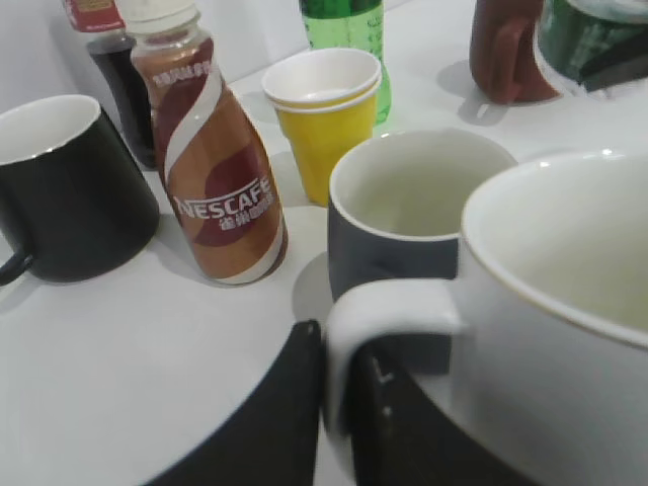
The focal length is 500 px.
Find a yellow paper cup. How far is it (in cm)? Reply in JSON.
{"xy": [324, 111], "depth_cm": 27.7}
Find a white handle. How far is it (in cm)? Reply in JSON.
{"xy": [390, 314], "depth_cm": 9.5}
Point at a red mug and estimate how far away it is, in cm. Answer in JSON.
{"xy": [507, 51], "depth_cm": 35.6}
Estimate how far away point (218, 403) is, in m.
0.227
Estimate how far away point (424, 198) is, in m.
0.240
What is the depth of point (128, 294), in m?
0.293
